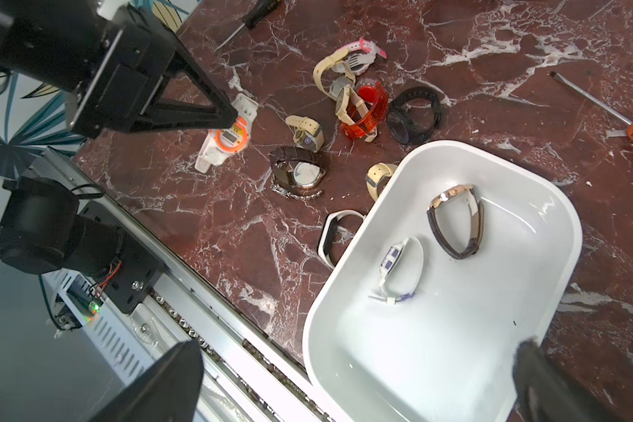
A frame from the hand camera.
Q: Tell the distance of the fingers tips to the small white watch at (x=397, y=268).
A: About 10.1 inches.
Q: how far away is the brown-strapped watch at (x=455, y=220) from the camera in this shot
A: About 13.7 inches.
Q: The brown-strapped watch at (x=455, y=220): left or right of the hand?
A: Right.
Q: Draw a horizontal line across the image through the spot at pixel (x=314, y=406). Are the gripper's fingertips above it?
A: Yes.
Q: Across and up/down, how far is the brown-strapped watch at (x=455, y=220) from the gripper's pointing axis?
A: Right: 4.3 inches and down: 4.3 inches.
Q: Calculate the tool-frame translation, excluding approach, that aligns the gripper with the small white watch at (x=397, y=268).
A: Right: 1.8 inches and down: 5.9 inches.
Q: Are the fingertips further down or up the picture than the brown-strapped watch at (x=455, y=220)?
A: Down.
